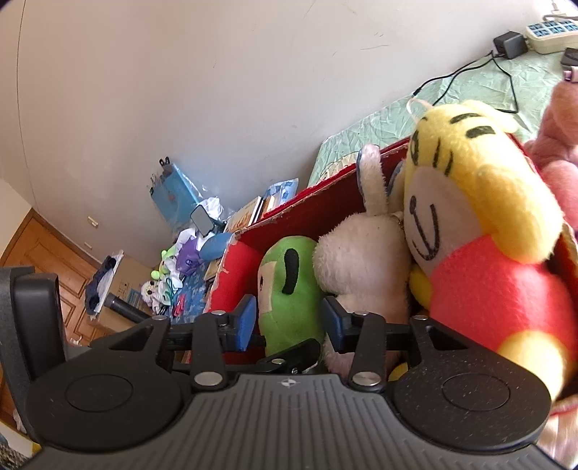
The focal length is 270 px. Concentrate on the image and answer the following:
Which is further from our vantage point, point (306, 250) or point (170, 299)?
point (170, 299)

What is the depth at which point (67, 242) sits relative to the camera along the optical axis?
1.85m

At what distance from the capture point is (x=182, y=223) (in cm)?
89.2

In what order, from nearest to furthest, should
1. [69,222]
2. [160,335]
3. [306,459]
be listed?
[306,459]
[160,335]
[69,222]

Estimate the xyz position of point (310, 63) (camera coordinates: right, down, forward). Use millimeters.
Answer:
(45, -370, 498)

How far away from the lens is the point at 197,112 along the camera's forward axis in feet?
2.16

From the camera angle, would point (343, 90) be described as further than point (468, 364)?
Yes

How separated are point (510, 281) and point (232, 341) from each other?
0.373 ft

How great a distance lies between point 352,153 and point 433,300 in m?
0.43

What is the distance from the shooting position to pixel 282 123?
25.25 inches

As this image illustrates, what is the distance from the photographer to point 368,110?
1.817ft

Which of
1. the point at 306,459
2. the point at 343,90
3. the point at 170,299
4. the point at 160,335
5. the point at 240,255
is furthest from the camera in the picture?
the point at 170,299

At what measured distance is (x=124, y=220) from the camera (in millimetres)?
1244

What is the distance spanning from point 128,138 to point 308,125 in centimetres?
63.2

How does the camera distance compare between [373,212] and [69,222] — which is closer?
[373,212]

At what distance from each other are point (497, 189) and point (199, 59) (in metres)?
0.68

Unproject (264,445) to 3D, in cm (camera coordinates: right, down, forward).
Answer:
(-0.5, 3.8, 3.8)

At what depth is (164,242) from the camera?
1289 millimetres

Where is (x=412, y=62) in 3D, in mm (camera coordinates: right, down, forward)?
(253, -355, 432)

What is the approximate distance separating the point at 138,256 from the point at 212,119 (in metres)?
1.24

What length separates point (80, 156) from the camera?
907 millimetres

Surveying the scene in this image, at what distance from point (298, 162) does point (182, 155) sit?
380 millimetres

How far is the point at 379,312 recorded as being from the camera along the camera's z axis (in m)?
0.17
